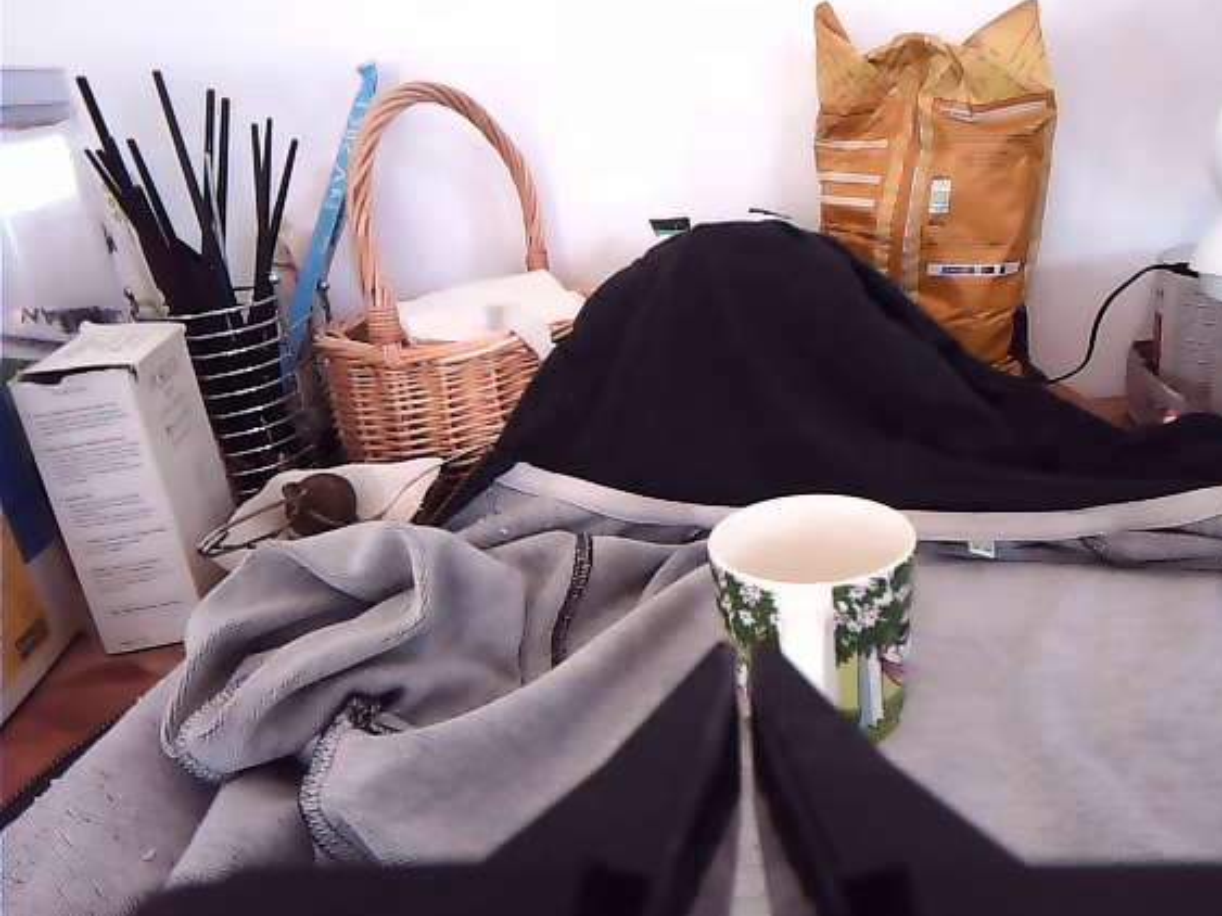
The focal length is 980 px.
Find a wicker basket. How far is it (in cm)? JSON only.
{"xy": [435, 372], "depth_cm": 60.3}
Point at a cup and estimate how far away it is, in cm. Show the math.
Pixel: (817, 600)
Opposite edges: (720, 604), (908, 622)
Apparent size = sqrt((908 - 720)**2 + (622 - 604)**2) = 189 px
Real size ~ 7.1 cm
Depth = focal length * real size / apparent size = 980 * 7.1 / 189 = 36.8 cm
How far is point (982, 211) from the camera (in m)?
0.644
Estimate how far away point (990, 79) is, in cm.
61.9
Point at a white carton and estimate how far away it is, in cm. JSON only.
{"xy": [122, 480], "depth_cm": 46.4}
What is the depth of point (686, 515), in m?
0.527
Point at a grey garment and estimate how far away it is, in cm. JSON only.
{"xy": [391, 660], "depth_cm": 38.8}
